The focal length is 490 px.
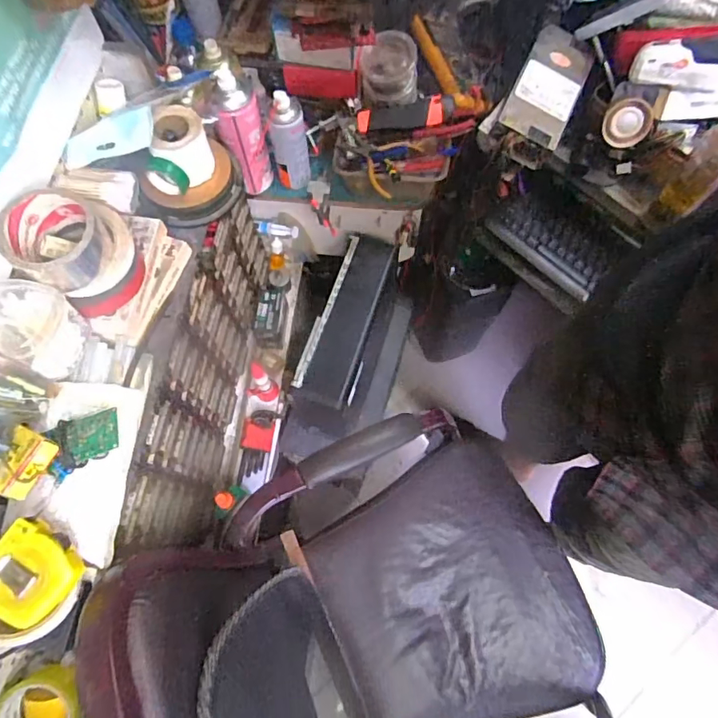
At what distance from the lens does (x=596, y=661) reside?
83.5 cm

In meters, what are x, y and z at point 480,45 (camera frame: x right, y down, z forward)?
(0.207, -0.533, 0.833)

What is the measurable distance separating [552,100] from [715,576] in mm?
696

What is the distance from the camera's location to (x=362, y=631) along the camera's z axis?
834 mm

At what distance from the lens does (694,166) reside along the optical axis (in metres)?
0.71

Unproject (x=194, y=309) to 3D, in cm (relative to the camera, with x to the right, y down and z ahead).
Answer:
(-21.3, -6.4, 63.7)

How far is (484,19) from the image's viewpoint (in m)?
0.84

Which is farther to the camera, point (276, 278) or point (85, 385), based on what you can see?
point (276, 278)

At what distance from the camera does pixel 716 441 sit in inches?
13.83

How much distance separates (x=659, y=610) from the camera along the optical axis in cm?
136.4

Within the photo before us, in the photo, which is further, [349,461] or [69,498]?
[349,461]

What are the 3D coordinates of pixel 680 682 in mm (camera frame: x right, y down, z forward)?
(856, 861, 1306)

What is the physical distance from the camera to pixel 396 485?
3.054 ft

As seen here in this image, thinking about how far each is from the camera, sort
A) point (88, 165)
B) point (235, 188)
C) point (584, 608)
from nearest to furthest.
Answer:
point (88, 165) → point (235, 188) → point (584, 608)

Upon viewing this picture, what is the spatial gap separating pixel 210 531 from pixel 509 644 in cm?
54.6

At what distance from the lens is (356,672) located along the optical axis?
0.81 meters

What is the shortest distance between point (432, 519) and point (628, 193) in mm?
653

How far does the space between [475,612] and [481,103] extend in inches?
34.09

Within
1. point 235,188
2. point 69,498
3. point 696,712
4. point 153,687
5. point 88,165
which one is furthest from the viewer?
point 696,712

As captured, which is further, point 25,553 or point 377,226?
point 377,226

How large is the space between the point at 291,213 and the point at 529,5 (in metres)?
0.53

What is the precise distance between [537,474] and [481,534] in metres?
0.47

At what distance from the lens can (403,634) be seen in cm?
83.0
